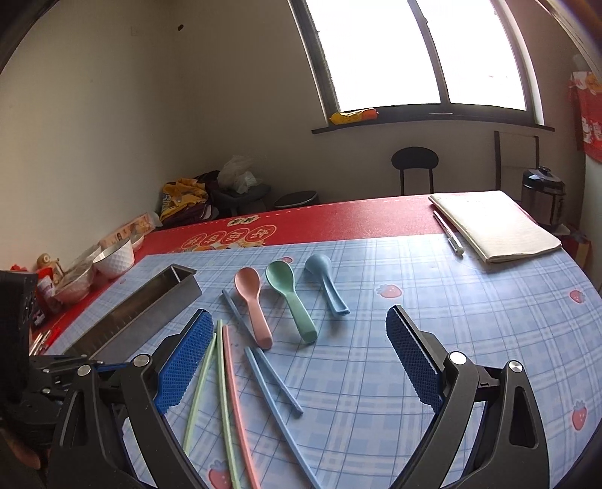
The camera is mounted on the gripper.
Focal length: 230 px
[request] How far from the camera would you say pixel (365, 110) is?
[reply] Approximately 98.5 cm.
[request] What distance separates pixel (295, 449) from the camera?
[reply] It's 11.9 cm away.
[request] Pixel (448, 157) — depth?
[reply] Looks like 96.3 cm.
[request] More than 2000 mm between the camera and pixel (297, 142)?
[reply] no
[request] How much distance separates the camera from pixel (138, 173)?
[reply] About 94.4 cm.
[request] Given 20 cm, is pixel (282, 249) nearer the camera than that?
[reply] no
